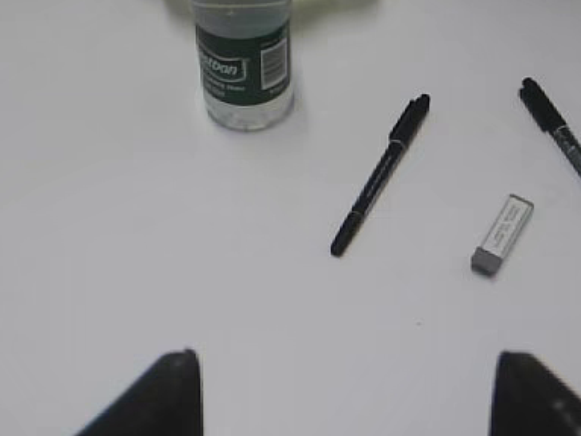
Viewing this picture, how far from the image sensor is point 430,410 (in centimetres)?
36.9

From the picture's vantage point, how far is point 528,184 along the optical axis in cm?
45.7

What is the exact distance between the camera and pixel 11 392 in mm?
375

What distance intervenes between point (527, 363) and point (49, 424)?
30.5cm

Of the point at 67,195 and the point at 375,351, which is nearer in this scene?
the point at 375,351

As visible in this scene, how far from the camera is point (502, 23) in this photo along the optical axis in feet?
1.810

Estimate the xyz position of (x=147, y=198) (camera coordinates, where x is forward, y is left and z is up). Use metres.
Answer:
(0.450, 0.085, 0.012)

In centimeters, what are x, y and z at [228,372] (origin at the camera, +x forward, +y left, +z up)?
(38.1, 3.1, -7.8)

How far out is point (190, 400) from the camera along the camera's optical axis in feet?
0.363

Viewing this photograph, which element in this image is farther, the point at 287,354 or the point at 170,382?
the point at 287,354

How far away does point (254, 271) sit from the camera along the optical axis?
41.8 cm

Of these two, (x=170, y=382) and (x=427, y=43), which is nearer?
(x=170, y=382)

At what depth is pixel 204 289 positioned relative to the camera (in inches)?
16.17

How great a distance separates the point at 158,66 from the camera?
1.703 feet

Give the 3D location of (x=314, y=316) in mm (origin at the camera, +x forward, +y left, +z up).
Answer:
(400, -13, -53)

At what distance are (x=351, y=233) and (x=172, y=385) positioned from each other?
0.329 meters

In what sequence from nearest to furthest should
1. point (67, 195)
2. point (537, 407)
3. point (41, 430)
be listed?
1. point (537, 407)
2. point (41, 430)
3. point (67, 195)

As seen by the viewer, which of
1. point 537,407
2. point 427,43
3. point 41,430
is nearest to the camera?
point 537,407

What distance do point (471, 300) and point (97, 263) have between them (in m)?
0.207

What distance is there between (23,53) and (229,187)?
0.618 feet

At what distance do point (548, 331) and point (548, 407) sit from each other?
319 millimetres

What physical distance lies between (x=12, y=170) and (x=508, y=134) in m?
0.312

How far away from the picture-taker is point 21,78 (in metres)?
0.511
